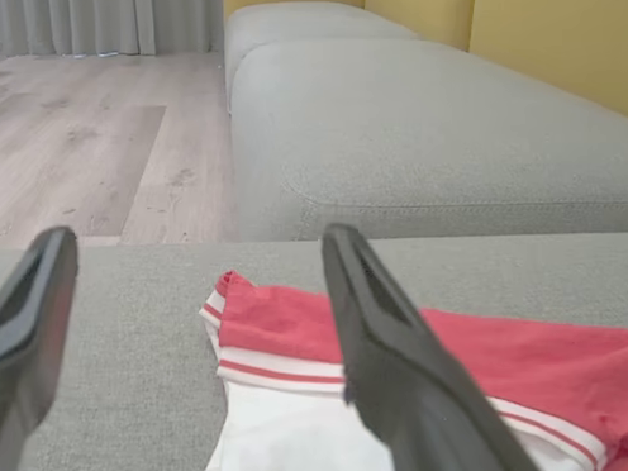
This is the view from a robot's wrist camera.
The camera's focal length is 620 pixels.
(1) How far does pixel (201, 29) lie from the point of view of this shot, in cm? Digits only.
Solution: 351.7
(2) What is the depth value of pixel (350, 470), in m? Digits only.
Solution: 0.249
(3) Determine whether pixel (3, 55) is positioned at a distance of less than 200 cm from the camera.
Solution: nope
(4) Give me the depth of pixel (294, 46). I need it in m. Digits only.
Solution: 1.462
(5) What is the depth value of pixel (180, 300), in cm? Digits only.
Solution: 37.7
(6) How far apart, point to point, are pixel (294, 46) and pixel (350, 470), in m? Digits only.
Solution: 1.329
